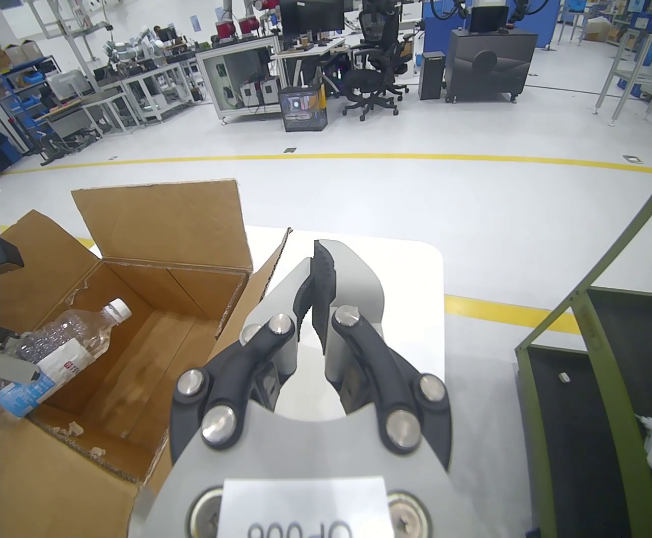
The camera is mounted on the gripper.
Query: Which has the larger distance to the camera, pixel column 552, row 217 or pixel column 386, row 150?
Options: pixel column 386, row 150 | pixel column 552, row 217
Result: pixel column 386, row 150
Query: Camera distance of pixel column 324, row 49?
Options: 8.5 ft | 14.5 ft | 24.6 ft
Result: 8.5 ft
Query: From the camera, how far is pixel column 411, row 62?
Options: 12.6 ft | 37.7 ft | 21.8 ft
Result: 12.6 ft
Query: Where along the depth axis is pixel column 519, row 224, counting from the camera?
Options: 1.2 ft | 4.6 ft | 0.6 ft | 2.4 ft
Result: 4.6 ft
Query: How long would a straight line from pixel column 519, row 224 to pixel column 552, row 217 be?
Options: 0.8 ft | 1.5 ft | 3.0 ft | 0.4 ft
Result: 0.8 ft
